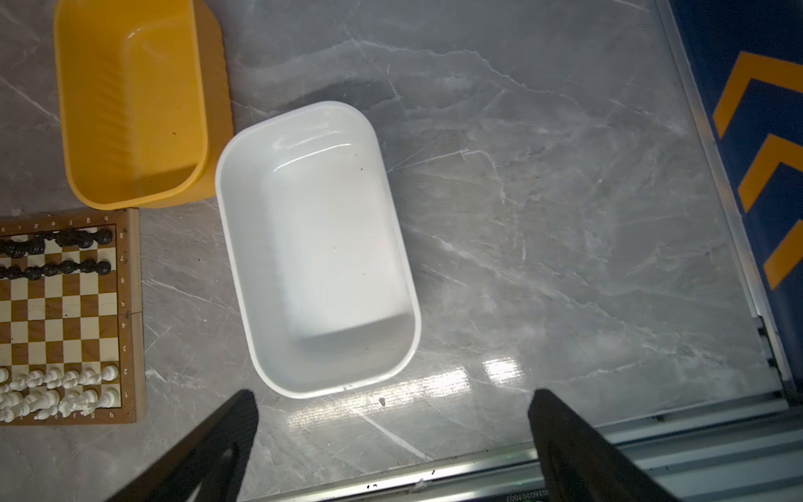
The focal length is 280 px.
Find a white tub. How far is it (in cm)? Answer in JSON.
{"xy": [327, 298], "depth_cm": 32.1}
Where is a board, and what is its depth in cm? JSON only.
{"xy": [71, 319], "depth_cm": 34.5}
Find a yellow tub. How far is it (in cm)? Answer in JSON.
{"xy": [140, 63], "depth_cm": 36.2}
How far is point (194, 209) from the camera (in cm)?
34.8
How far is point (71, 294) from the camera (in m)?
0.346
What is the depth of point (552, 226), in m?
0.297
